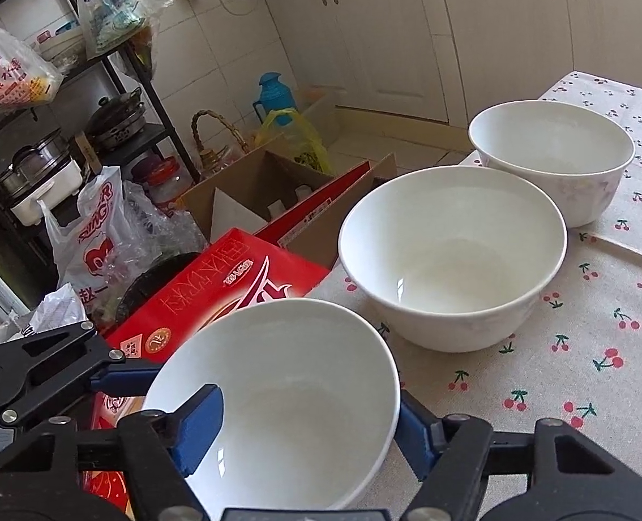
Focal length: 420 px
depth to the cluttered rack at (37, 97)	82.9 centimeters
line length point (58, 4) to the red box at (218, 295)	133.3 centimeters
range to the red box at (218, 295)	52.0 centimeters
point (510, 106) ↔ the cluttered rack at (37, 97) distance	105.6 centimeters
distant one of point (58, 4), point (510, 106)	Point (58, 4)
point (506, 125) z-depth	26.9 centimeters
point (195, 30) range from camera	141.7 centimeters
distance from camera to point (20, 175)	92.7 centimeters
